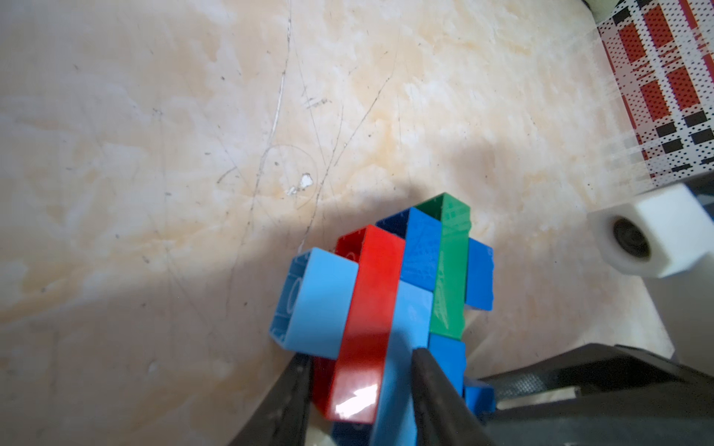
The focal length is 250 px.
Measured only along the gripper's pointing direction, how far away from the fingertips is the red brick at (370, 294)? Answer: 9 millimeters.
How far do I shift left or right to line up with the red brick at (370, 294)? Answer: Right: 4 millimeters.
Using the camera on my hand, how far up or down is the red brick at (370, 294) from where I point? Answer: Up: 23 millimeters.
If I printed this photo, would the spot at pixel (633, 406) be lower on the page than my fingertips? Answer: Yes.
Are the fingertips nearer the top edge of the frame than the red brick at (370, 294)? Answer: No.
